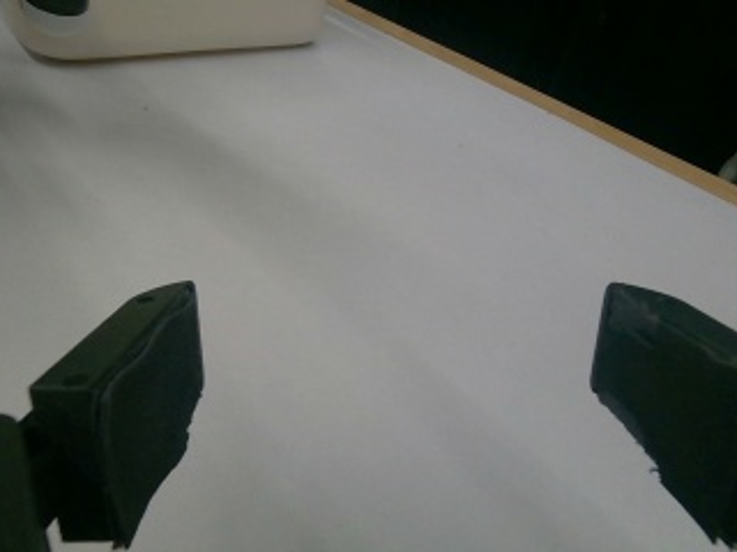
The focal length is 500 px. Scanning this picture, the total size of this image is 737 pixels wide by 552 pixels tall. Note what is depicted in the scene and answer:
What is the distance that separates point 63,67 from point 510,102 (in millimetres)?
344

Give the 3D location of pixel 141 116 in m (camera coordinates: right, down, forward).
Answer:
(-0.139, -0.098, 0.301)

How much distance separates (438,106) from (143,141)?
0.736 feet

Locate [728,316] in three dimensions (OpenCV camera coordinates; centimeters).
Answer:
(18.5, 2.1, 26.1)

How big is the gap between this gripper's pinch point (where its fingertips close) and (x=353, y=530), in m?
0.08

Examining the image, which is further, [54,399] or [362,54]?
[362,54]

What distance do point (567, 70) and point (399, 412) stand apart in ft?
4.87

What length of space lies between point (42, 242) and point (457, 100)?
32.4cm

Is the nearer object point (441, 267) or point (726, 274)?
point (441, 267)

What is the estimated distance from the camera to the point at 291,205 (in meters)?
0.26

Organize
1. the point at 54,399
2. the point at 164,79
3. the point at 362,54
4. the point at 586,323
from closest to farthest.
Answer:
the point at 54,399
the point at 586,323
the point at 164,79
the point at 362,54

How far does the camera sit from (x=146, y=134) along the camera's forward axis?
0.28m

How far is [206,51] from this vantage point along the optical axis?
1.295 ft

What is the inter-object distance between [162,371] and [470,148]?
1.016 ft

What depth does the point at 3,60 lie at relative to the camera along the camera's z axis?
0.32 m

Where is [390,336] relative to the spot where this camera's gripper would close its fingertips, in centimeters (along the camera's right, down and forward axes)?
(0.3, 1.8, 9.2)

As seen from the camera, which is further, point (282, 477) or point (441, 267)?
point (441, 267)

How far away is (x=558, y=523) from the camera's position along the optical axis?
16.0cm

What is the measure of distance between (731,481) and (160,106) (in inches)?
13.15

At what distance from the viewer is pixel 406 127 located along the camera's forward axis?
0.36 meters

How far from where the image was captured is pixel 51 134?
26.8 cm

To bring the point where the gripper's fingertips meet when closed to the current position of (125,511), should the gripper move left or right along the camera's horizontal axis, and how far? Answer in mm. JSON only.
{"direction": "left", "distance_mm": 38}

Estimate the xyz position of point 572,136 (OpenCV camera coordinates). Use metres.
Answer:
(0.162, -0.111, 0.402)

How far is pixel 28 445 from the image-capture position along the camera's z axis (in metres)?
0.06

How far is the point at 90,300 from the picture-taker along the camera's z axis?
188mm

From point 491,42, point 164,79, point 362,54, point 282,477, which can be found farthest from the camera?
point 491,42

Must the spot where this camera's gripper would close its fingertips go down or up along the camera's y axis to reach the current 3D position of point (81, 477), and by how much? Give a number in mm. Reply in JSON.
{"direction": "down", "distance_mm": 19}
